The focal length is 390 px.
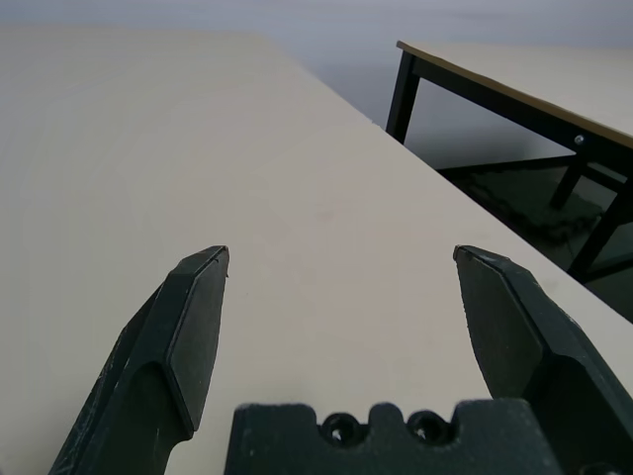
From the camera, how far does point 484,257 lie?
10.7 cm

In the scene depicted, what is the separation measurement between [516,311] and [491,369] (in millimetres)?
20

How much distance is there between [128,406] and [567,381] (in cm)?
8.2

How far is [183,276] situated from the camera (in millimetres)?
97

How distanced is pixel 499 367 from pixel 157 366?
3.04 inches

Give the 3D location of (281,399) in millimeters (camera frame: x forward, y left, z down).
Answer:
(191, 15, 79)

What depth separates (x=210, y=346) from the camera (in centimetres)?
10.4

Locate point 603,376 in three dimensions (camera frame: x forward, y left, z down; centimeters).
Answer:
(7.0, -5.3, 2.5)

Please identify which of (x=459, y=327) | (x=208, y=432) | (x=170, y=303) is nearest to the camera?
(x=170, y=303)

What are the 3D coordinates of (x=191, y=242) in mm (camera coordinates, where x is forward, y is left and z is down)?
(278, 86, 4)

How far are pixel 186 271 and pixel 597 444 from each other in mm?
92

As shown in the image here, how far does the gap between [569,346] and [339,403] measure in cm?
13.8

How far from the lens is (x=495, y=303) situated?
0.097m

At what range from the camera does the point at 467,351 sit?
0.227 metres

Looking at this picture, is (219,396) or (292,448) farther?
(219,396)

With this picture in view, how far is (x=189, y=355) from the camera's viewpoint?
0.285 feet

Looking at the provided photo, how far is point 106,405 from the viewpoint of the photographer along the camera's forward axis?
6.6 centimetres

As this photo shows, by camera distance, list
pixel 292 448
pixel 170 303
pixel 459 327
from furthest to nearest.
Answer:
pixel 459 327 > pixel 170 303 > pixel 292 448

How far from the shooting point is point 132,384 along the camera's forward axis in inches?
2.76

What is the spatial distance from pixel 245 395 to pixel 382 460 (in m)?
0.149

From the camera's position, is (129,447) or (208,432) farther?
(208,432)

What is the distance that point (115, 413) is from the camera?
6.5 centimetres
